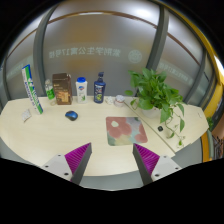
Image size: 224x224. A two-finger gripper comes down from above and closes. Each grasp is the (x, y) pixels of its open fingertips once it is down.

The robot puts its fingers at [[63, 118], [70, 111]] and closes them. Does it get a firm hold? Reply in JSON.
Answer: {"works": true}

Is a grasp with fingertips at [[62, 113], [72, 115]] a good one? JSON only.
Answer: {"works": false, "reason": "finger_hits_object"}

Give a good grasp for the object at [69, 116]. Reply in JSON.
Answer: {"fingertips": [[71, 121], [78, 115]]}

